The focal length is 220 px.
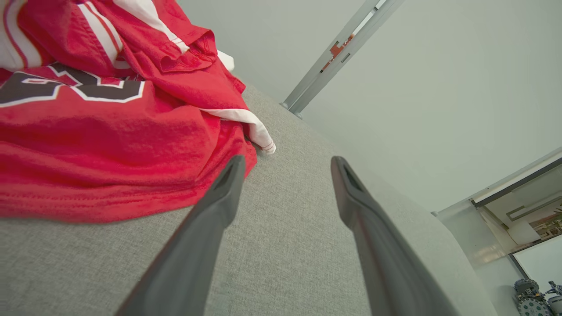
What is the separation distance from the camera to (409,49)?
0.65 meters

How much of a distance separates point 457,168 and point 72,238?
3.946ft

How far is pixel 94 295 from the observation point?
0.397ft

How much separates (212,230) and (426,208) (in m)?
1.32

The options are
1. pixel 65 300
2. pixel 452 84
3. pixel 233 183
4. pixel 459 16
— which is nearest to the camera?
pixel 233 183

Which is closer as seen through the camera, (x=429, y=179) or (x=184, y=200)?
(x=184, y=200)

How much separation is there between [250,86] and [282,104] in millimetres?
376

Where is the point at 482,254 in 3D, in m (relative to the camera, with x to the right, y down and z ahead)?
(2.302, 1.191, 2.316)

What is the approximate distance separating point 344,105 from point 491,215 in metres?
4.62

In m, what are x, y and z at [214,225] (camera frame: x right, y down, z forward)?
(-0.023, 0.026, 0.072)

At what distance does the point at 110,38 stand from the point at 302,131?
0.30 m

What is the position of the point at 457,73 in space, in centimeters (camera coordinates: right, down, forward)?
(57.7, -25.2, 67.8)

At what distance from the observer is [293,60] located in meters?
0.69

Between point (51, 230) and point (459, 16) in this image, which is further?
point (459, 16)

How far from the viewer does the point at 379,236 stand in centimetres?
6.7

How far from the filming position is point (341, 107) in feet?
2.55

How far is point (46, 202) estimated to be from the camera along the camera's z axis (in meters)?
0.12

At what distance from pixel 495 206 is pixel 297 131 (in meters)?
4.98

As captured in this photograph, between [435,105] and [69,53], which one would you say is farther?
[435,105]

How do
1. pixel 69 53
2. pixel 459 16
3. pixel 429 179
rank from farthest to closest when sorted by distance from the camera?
pixel 429 179 → pixel 459 16 → pixel 69 53

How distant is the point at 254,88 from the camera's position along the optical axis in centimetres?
41.8

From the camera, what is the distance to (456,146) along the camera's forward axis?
33.43 inches

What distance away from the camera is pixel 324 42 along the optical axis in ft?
2.13
